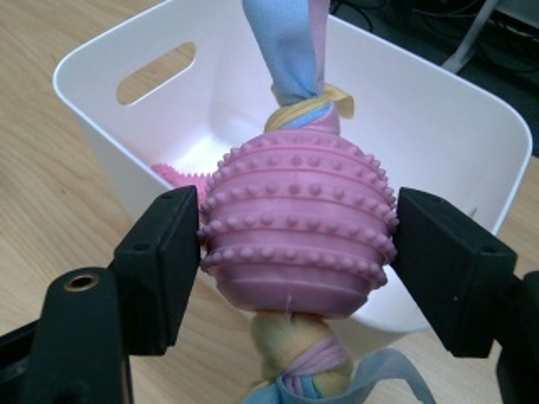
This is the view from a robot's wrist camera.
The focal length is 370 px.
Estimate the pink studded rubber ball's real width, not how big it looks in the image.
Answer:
About 5.0 cm
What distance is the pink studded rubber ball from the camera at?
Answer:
About 8.1 cm
